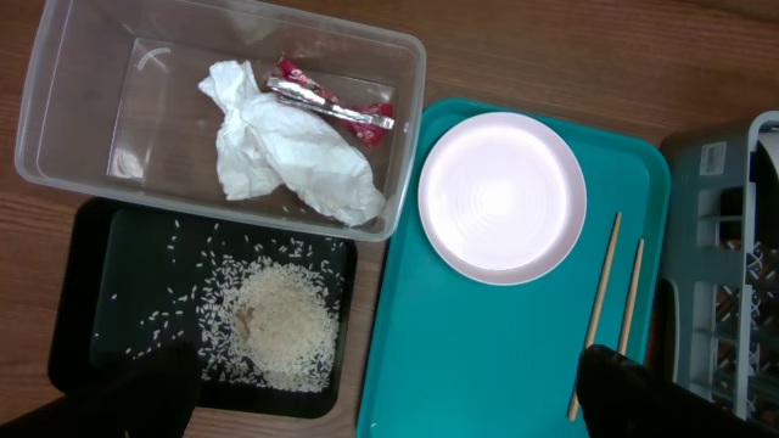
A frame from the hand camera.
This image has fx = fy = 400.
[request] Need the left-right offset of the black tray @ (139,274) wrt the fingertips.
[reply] 10.3 inches to the left
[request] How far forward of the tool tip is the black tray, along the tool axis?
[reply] Approx. 10.6 inches
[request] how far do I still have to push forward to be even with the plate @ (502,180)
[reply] Approx. 13.7 inches
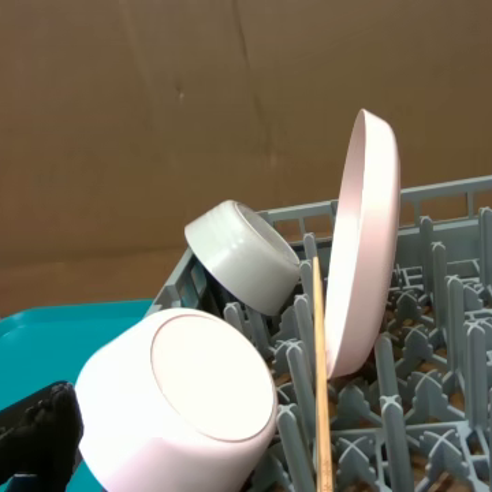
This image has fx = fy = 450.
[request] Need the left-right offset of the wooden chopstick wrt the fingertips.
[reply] 0.7 inches to the right
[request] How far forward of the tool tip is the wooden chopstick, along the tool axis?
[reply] Approx. 4.7 inches
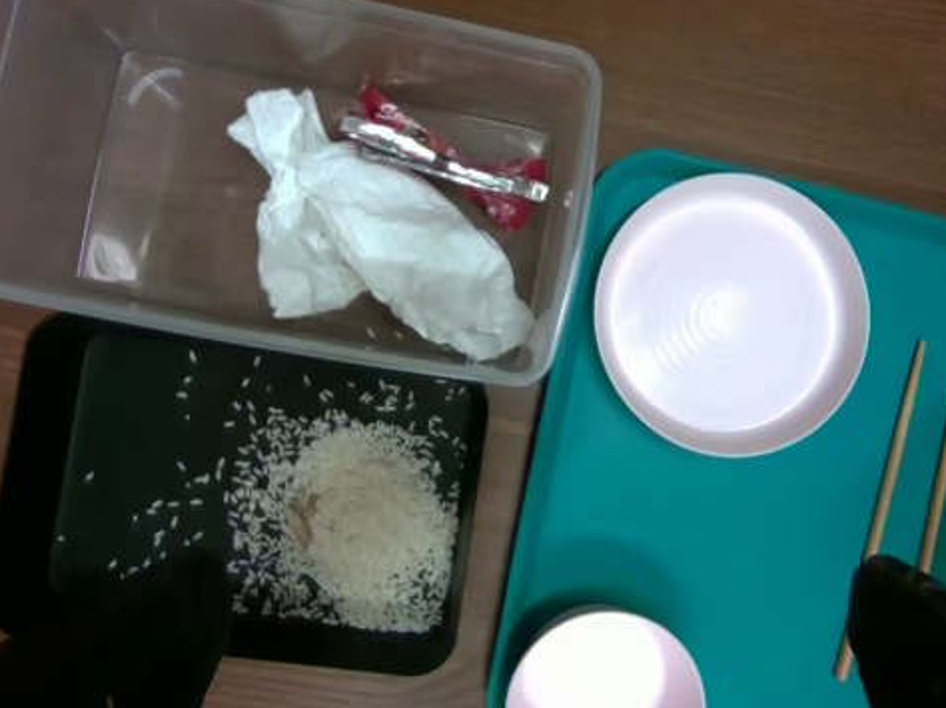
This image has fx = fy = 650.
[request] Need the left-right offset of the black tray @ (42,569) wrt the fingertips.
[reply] 12.2 inches to the left
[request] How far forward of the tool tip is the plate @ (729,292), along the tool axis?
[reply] Approx. 13.6 inches
